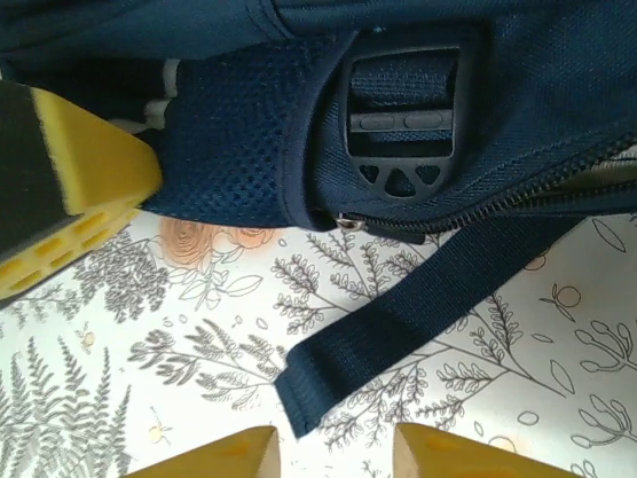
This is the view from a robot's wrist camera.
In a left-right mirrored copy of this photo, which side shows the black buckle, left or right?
Left.
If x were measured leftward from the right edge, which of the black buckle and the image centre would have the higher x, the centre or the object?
The centre.
